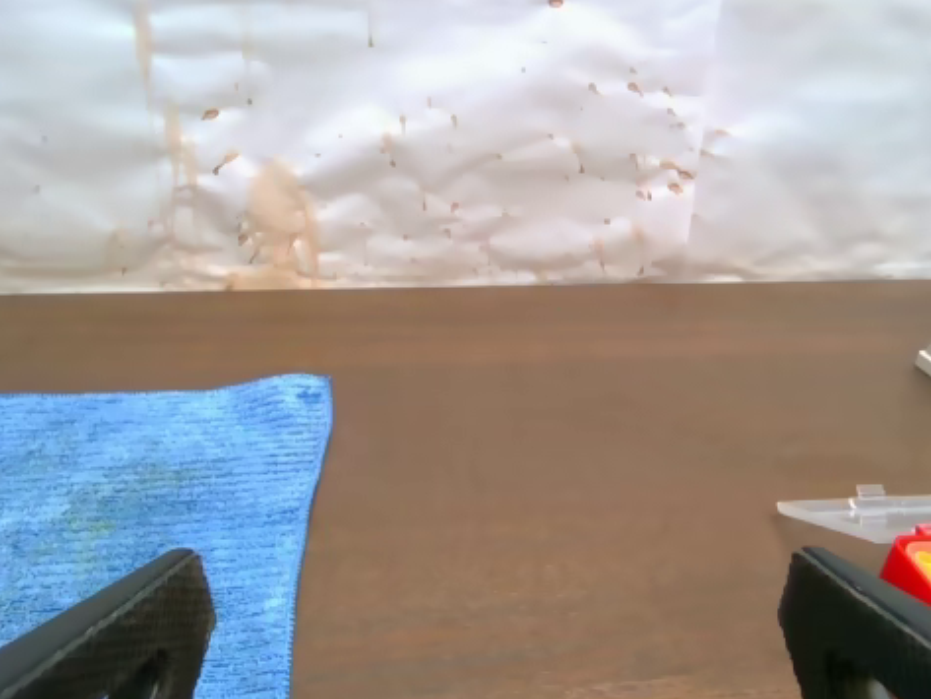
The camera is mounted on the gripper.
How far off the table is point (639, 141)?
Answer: 13.4 cm
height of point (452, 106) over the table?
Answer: 16.2 cm
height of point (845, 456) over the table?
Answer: 0.0 cm
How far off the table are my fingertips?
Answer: 17.1 cm
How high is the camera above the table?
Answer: 24.9 cm
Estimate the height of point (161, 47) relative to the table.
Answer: 20.5 cm
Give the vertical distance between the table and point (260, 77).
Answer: 18.4 cm
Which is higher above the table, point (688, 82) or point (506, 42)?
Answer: Point (506, 42)
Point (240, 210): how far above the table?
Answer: 7.2 cm
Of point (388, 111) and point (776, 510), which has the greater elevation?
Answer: Point (388, 111)
